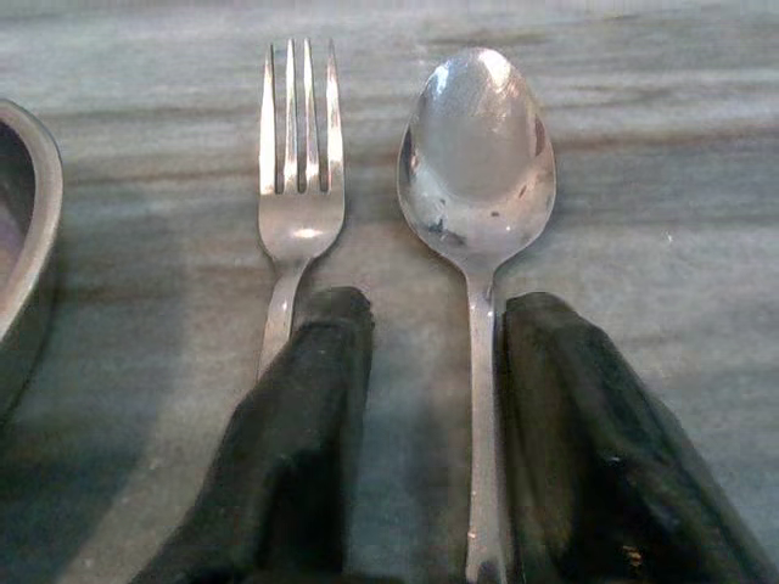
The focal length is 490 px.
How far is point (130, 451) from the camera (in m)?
0.087
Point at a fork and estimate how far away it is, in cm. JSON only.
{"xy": [301, 219], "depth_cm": 11.9}
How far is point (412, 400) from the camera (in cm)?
9.0
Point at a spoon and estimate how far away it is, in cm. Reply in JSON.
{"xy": [477, 157], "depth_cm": 12.5}
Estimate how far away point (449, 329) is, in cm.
10.0
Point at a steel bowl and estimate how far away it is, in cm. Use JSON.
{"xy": [31, 167], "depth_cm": 10.2}
